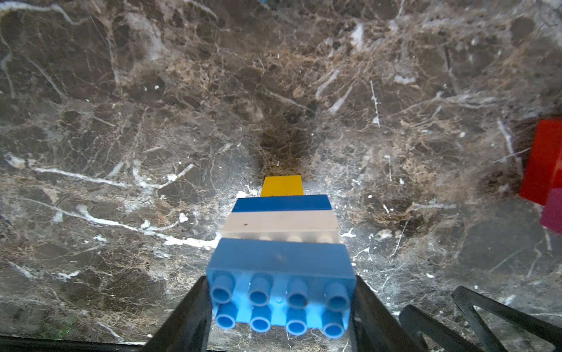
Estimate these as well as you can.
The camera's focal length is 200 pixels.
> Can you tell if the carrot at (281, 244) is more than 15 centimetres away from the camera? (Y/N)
N.
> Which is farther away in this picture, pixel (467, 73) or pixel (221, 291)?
Pixel (467, 73).
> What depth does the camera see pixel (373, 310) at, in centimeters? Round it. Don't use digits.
Seven centimetres.
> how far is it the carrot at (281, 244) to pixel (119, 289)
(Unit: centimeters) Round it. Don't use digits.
Twenty-five centimetres.
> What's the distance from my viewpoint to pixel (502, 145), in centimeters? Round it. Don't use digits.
Seventeen centimetres.
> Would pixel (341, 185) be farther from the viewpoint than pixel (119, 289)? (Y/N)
N.
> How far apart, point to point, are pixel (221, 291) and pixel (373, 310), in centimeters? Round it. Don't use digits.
Six centimetres.
